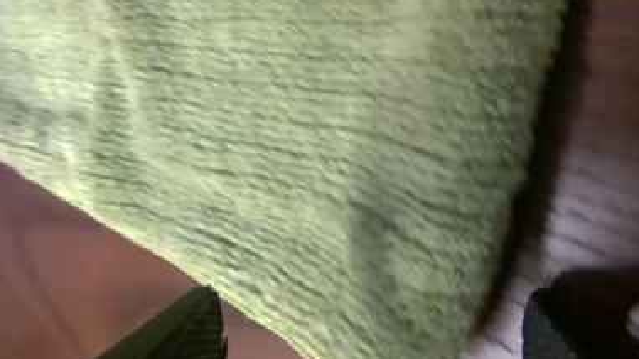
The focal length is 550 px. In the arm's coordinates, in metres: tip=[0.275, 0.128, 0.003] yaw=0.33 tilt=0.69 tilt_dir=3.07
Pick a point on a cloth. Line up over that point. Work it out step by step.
Cloth: at (243, 14)
Going straight down, the gripper lands at: (395, 314)
Offset right in the picture ≈ -0.050 m
Offset up in the picture ≈ 0.055 m
Picture right, in the arm's axes = (cos(yaw), sin(yaw)) = (cos(0.33), sin(0.33)) = (0.946, 0.324)
Picture up, in the arm's axes = (-sin(yaw), cos(yaw)) = (-0.324, 0.946)
Move = offset right * picture right + offset up * picture up = -0.050 * (0.946, 0.324) + 0.055 * (-0.324, 0.946) = (-0.065, 0.036) m
New position = tip + move = (0.275, 0.128) + (-0.065, 0.036) = (0.210, 0.164) m
Length of the move = sqrt((-0.065)^2 + 0.036^2) = 0.074 m
Already lined up (within 0.02 m)? 0.074 >= 0.02, so no
